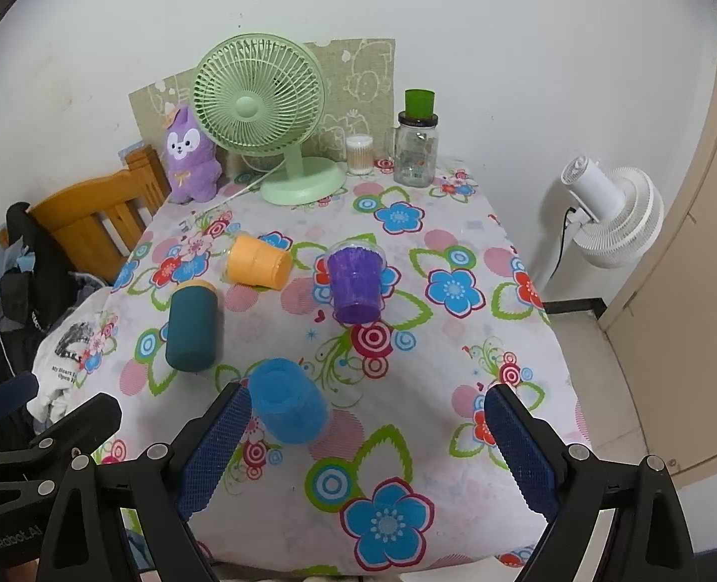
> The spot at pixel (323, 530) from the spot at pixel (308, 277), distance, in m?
0.317 metres
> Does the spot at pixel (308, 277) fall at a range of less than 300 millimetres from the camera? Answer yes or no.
no
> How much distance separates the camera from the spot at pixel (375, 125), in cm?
60.2 centimetres
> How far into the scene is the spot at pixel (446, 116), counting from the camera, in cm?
58.5 centimetres
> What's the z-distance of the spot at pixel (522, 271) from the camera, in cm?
41.6 centimetres
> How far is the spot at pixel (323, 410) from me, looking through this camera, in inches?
10.9 inches
